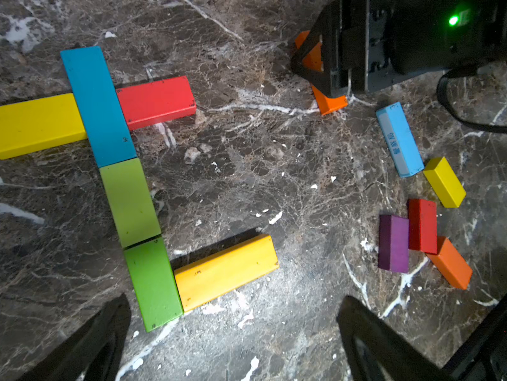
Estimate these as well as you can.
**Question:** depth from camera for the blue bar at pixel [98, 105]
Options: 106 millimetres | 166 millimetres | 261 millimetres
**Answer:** 166 millimetres

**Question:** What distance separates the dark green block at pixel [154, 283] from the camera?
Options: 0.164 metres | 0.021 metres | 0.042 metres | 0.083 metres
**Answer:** 0.164 metres

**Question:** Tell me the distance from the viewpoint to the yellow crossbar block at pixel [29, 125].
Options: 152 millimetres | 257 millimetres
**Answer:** 152 millimetres

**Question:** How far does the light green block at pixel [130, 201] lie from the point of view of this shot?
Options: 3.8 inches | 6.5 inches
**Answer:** 6.5 inches

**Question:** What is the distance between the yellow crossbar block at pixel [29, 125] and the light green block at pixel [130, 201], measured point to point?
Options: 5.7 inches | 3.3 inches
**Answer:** 3.3 inches

